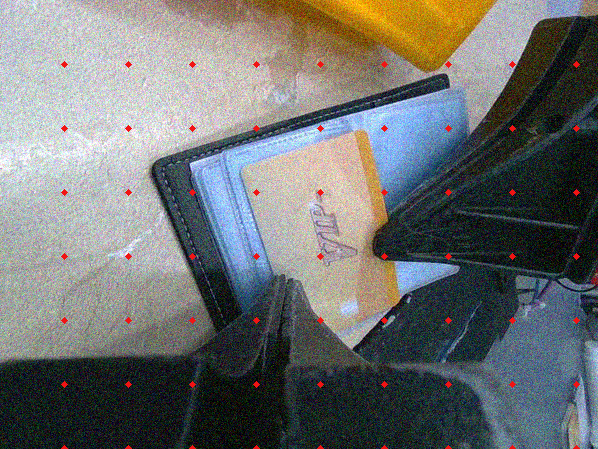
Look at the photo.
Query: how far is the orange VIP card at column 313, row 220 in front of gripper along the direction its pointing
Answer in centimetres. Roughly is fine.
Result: 2 centimetres
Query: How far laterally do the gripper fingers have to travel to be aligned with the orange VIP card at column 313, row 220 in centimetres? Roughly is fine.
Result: Right: 1 centimetre
